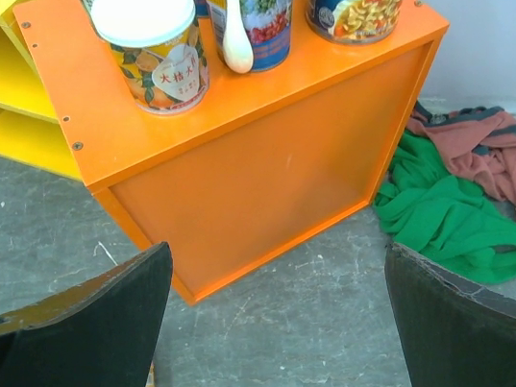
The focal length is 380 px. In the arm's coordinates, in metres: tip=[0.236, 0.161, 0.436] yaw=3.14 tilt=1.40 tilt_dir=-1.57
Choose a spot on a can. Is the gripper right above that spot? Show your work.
Can: pixel (349, 12)
Spot straight below the gripper: (286, 375)
Gap right in the image: about 0.058 m
Gap up in the image: about 0.230 m
Image right, in the arm's axes = (cos(yaw), sin(yaw)) = (cos(3.14), sin(3.14)) = (-1.000, 0.002)
Image up, in the arm's axes = (-sin(yaw), cos(yaw)) = (-0.002, -1.000)
Move = gap right * image right + gap up * image up = 0.058 * (-1.000, 0.002) + 0.230 * (-0.002, -1.000) = (-0.058, -0.230) m
New position = tip + move = (0.236, 0.161) + (-0.058, -0.230) = (0.178, -0.069) m
Distance to move = sqrt((-0.058)^2 + (-0.230)^2) = 0.237 m
Lined up (within 0.02 m)? 0.237 >= 0.02, so no
